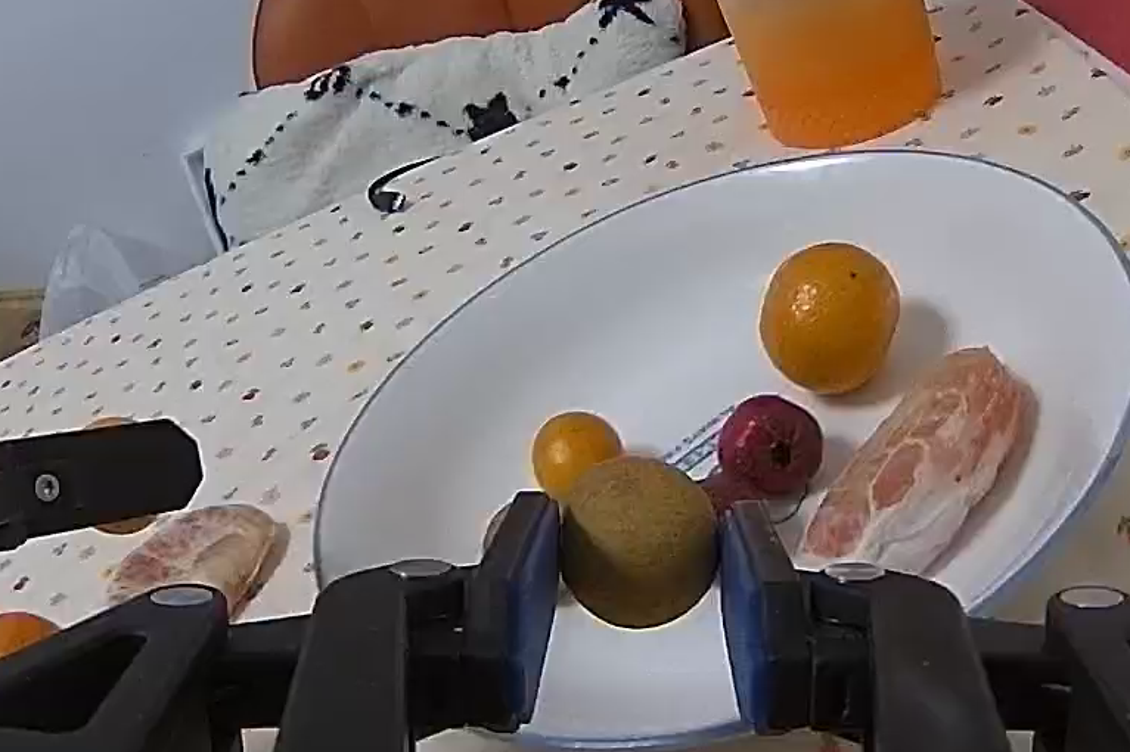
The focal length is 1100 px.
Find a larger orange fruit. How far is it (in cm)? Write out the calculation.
Position in the image: (828, 317)
Edges: (761, 298), (895, 336)
Size in pixels = √((895 - 761)² + (336 - 298)²) = 139 px
Physical size ≈ 3.6 cm
Distance from the camera = focal length × physical size / size in pixels = 1100 × 3.6 / 139 = 28.5 cm
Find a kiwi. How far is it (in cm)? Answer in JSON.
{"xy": [640, 541], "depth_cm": 12.6}
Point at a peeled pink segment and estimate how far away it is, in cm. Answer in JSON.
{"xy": [916, 460], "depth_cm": 22.7}
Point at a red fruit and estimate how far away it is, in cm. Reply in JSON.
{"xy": [769, 438], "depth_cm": 25.7}
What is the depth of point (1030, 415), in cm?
24.8
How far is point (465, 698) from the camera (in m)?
0.09
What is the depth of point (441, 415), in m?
0.32
